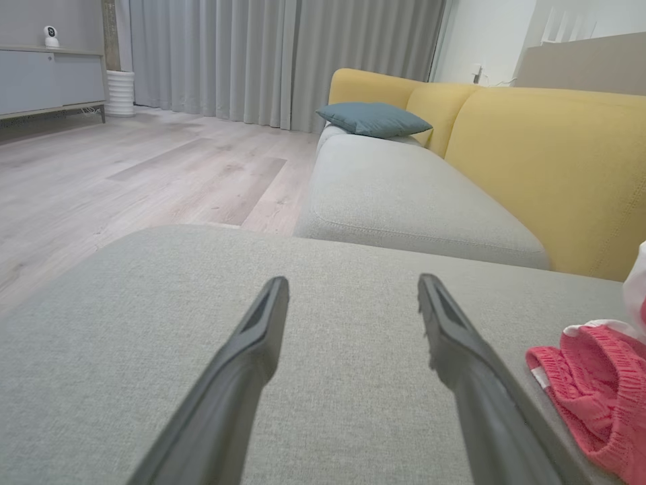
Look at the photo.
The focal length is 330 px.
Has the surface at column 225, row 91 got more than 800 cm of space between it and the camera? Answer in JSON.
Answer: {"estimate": false}
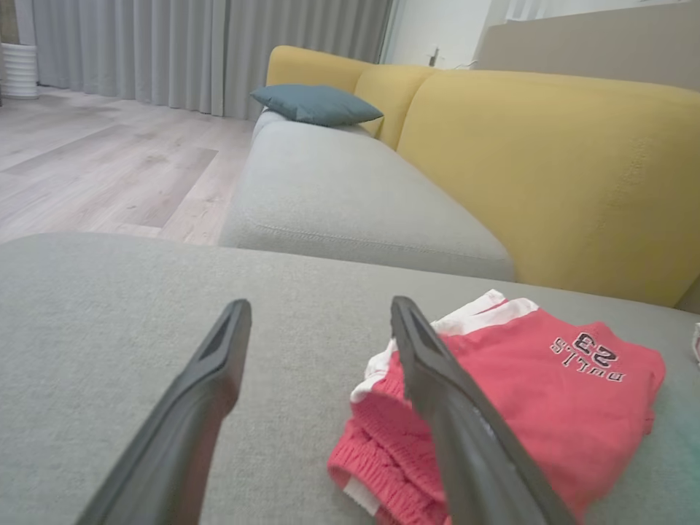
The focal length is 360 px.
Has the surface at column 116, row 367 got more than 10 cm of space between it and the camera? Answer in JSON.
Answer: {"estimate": true}
